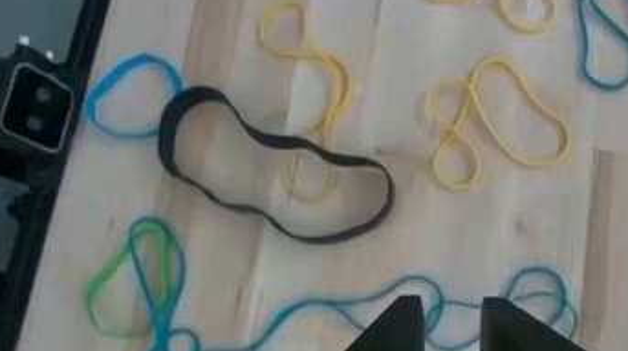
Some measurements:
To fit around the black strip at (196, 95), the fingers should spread 2 inches.
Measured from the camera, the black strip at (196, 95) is 14 inches away.
